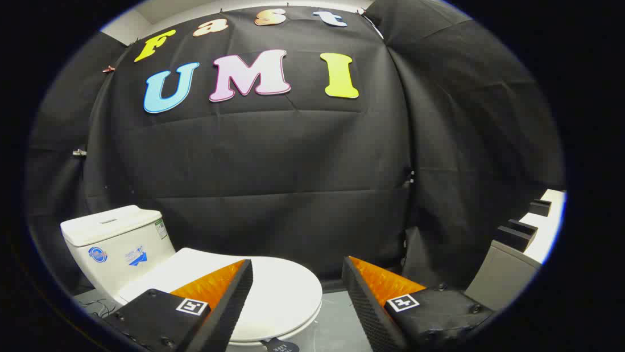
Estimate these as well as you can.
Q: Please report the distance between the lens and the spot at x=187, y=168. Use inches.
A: Approximately 25.0 in.
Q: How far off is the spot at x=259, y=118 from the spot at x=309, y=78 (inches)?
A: Approximately 12.3 in.
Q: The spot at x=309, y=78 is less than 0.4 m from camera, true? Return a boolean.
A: False
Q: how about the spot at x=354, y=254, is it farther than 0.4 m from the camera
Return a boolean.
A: True
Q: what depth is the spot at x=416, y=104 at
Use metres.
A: Approximately 0.759 m.
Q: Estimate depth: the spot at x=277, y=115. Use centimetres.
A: Approximately 70.6 cm.
